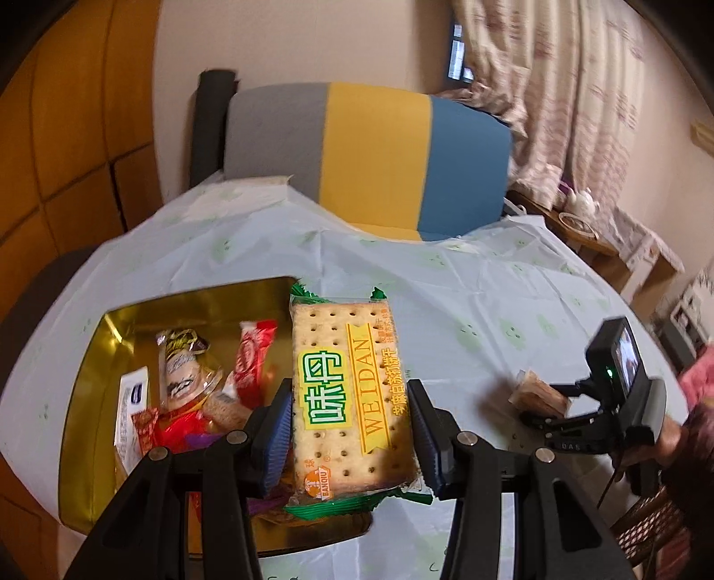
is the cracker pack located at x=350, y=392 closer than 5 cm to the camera Nope.
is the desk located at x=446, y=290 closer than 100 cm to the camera Yep.
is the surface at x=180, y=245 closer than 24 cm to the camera Nope.
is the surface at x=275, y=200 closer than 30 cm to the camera Nope.
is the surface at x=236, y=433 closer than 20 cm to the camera Yep.
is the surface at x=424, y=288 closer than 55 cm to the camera Yep.
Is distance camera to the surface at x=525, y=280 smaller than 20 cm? Nope.
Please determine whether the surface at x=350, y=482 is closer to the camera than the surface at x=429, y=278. Yep.
